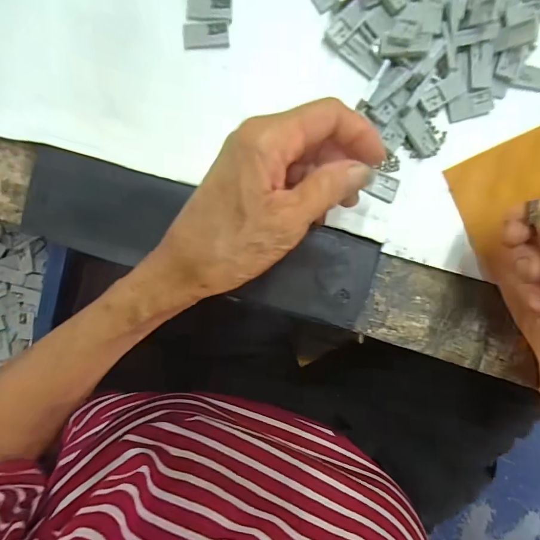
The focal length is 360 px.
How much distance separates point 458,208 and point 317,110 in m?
0.13

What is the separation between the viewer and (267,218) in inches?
6.03

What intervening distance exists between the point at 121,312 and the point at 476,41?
25.9cm

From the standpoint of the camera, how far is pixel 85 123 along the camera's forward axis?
0.705ft

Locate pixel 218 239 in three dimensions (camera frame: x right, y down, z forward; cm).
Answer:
(-2.1, -1.2, 14.9)

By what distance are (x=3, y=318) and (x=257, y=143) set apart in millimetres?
339

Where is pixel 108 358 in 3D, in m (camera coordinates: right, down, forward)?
(-0.085, 0.046, 0.190)

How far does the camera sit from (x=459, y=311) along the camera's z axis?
245mm

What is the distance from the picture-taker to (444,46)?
21.8 centimetres

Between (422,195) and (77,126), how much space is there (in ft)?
0.71

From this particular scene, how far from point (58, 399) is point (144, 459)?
59 millimetres

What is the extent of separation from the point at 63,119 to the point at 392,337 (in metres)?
0.25

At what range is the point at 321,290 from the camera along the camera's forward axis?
0.23 metres

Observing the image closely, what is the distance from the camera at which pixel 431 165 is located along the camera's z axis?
0.23 metres

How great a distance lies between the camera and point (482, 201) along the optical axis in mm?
235

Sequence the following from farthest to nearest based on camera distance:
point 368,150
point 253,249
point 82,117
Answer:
point 82,117 → point 368,150 → point 253,249

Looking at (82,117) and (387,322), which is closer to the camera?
(82,117)

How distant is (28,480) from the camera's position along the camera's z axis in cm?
20.9

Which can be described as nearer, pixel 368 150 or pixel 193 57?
pixel 368 150

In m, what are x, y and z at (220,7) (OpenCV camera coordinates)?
(-0.030, -0.159, 0.220)

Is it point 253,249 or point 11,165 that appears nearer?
point 253,249

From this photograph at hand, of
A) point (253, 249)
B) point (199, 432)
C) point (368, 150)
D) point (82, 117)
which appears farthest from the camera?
point (199, 432)

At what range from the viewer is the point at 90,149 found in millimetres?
212
